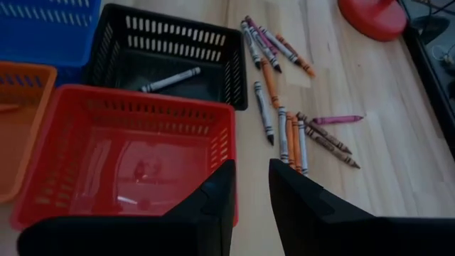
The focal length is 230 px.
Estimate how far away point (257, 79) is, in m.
0.327
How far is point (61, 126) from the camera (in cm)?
18.7
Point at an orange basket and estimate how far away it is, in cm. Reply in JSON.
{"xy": [27, 79], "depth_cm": 19.7}
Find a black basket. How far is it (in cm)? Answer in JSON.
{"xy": [151, 45], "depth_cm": 28.3}
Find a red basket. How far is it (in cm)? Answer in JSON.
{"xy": [133, 146], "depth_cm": 23.8}
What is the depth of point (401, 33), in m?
0.494
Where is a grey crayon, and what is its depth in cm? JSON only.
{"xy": [258, 85], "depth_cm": 31.3}
